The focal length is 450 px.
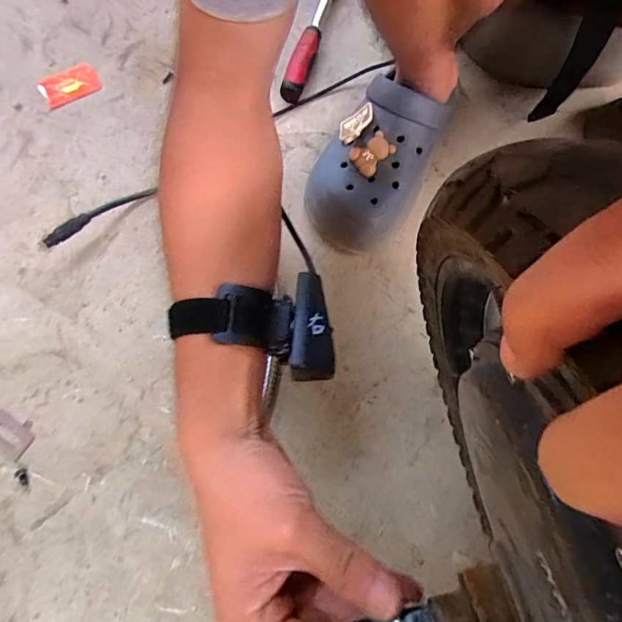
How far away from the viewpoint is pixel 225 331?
0.878 ft

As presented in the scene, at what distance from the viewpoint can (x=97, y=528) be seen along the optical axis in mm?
415

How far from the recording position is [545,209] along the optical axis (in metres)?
0.111

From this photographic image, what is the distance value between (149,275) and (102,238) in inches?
2.85

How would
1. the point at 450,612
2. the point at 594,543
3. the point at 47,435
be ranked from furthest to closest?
1. the point at 47,435
2. the point at 450,612
3. the point at 594,543

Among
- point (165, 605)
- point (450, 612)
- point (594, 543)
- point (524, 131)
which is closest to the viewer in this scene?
point (594, 543)

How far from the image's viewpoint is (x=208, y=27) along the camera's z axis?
24.0cm

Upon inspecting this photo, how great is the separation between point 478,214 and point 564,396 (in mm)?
69

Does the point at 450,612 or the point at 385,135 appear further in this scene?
the point at 385,135

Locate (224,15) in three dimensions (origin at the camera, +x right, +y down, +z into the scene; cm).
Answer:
(-4.8, -16.4, 23.3)

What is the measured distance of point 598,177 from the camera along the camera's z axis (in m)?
0.105

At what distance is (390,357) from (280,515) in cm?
23.6

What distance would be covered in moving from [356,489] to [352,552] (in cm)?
18.5

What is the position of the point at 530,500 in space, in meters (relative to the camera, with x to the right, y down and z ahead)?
(0.077, 0.065, 0.164)

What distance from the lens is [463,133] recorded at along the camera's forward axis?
1.664ft

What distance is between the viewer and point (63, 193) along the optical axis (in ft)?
1.690

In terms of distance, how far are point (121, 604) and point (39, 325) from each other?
26.1 centimetres

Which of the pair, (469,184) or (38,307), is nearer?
(469,184)

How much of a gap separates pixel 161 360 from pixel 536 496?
0.368 meters

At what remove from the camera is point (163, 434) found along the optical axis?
17.02 inches

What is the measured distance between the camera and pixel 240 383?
0.884ft

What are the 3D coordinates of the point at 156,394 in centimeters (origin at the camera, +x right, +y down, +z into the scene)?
(-14.5, 7.6, 44.2)

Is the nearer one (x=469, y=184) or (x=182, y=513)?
(x=469, y=184)
